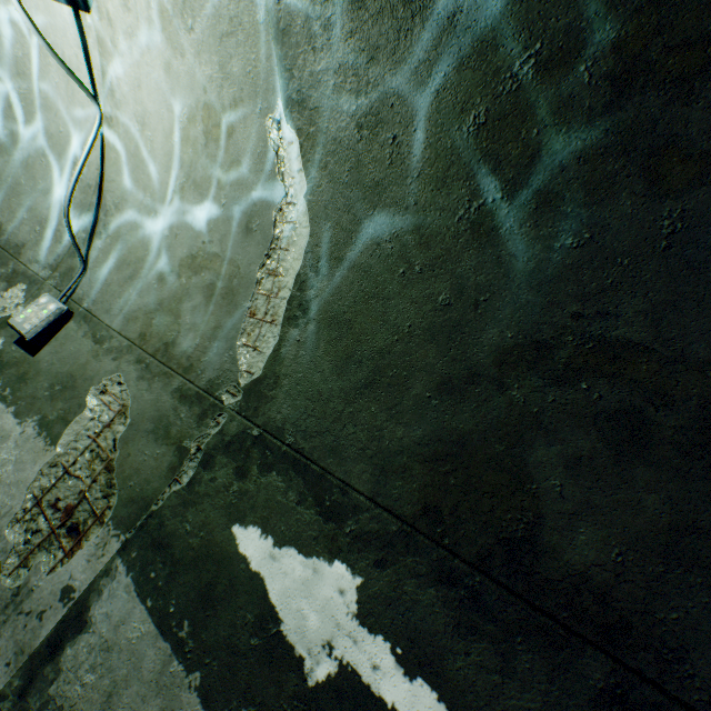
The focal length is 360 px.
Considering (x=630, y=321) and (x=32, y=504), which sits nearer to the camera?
(x=630, y=321)

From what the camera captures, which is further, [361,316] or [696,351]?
[361,316]

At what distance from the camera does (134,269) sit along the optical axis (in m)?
3.15

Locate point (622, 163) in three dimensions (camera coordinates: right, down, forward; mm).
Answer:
(858, -615, 1142)

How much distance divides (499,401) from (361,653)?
41.7 inches

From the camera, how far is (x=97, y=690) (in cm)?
156

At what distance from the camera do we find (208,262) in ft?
8.87

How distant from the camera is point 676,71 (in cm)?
102

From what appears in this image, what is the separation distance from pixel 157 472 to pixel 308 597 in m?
1.28

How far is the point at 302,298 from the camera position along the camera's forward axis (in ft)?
6.93

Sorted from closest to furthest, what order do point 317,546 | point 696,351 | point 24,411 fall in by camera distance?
point 696,351
point 317,546
point 24,411

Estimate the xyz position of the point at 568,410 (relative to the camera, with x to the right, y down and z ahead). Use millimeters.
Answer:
(754, 195, 1261)

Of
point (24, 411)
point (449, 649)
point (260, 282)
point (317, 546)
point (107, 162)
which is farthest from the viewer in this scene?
point (107, 162)

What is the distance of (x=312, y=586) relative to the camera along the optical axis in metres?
1.48

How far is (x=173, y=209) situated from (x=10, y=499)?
240 cm

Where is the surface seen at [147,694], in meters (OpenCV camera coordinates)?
(-0.87, 1.41, 1.48)

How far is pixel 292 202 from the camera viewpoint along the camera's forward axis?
7.01 feet

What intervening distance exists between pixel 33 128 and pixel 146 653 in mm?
4381

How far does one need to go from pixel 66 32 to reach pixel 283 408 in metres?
3.47

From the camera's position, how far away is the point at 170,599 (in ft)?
5.54

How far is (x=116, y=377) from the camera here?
111 inches

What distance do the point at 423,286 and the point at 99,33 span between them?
318 centimetres

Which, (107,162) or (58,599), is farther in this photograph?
(107,162)
